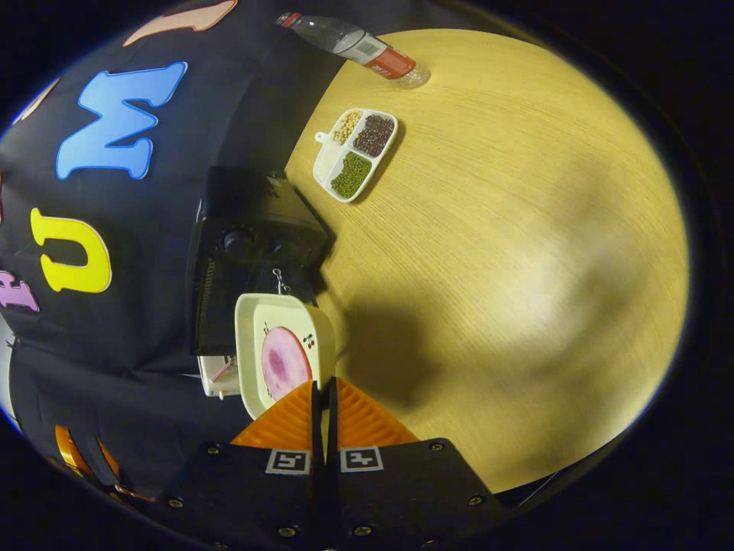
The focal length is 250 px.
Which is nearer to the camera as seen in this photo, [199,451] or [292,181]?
[199,451]

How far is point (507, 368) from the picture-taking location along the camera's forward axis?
6.42 inches

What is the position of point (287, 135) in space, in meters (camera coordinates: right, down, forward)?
(-0.161, -0.361, 0.445)

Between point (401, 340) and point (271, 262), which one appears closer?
point (401, 340)

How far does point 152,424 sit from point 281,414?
1.160 metres

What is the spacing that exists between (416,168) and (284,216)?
0.182 m

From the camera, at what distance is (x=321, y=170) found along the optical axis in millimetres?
361

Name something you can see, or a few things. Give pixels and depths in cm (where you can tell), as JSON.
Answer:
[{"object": "wooden table", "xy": [516, 267], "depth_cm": 16.9}, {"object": "plastic bottle", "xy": [357, 47]}, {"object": "oven", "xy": [249, 244], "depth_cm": 27.0}, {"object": "cream plate", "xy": [257, 321], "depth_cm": 21.3}]

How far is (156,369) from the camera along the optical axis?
1.885ft

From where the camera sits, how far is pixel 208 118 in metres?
0.321

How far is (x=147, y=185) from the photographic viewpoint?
1.119ft

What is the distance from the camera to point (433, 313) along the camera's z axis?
228 millimetres

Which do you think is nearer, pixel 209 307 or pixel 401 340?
pixel 401 340

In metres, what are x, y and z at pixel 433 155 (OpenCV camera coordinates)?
(0.077, -0.144, 0.228)

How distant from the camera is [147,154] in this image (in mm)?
295

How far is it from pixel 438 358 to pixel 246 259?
0.881 feet

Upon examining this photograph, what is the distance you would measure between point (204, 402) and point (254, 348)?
0.860 meters

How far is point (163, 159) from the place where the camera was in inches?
12.82
